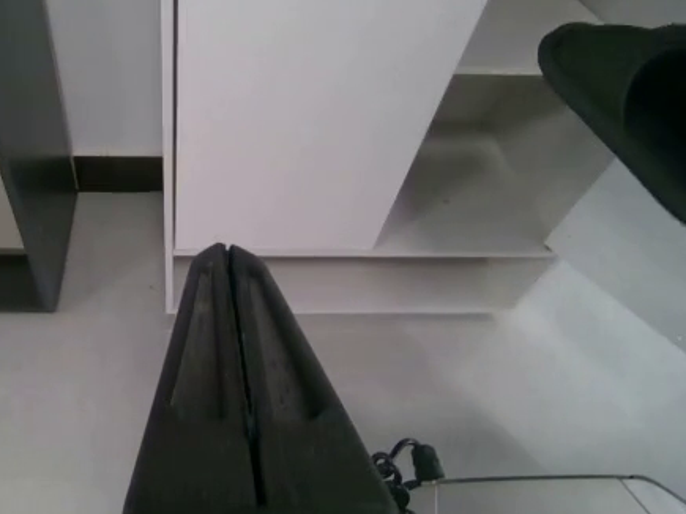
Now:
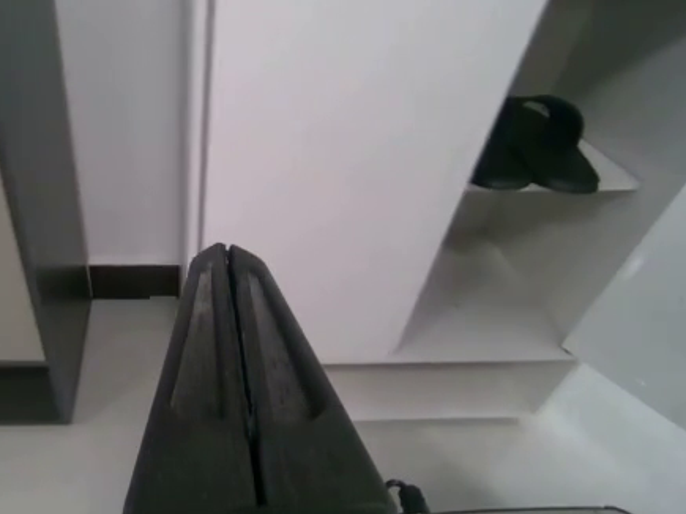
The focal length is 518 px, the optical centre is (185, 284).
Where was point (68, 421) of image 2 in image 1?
[53, 309]
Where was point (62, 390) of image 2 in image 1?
[44, 279]
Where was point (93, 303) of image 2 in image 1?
[79, 196]
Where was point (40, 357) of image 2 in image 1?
[19, 245]
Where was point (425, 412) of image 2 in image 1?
[402, 306]
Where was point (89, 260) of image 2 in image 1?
[73, 151]
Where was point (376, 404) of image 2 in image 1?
[354, 298]
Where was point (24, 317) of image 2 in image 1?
[1, 205]
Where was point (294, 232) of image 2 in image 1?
[272, 116]
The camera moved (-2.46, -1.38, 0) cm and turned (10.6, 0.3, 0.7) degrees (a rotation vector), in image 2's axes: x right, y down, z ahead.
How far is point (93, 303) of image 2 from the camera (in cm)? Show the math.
Same point in image 1: (79, 196)
Lens distortion: small
Corrected for the turn = (79, 196) rotated by (-10.6, -0.3, -0.7) degrees = (77, 294)
Shift in x = 77 - 93 = -16 px
Pixels from centre = 77 - 185 = -108 px
Depth = (focal length · move right - pixels from centre · move ahead) / shift = (518 · (-2.46) - (-108) · 0) / (-16) = (-1274.28 - 0) / (-16) = -1274.28 / (-16) = 79.6 cm
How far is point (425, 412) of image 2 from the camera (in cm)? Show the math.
Same point in image 1: (402, 306)
Lens distortion: small
Corrected for the turn = (402, 306) rotated by (-10.6, -0.3, -0.7) degrees = (405, 401)
Shift in x = 405 - 425 = -20 px
Pixels from centre = 405 - 185 = 220 px
Depth = (focal length · move right - pixels from centre · move ahead) / shift = (518 · (-2.46) - 220 · 0) / (-20) = (-1274.28 - 0) / (-20) = -1274.28 / (-20) = 63.7 cm
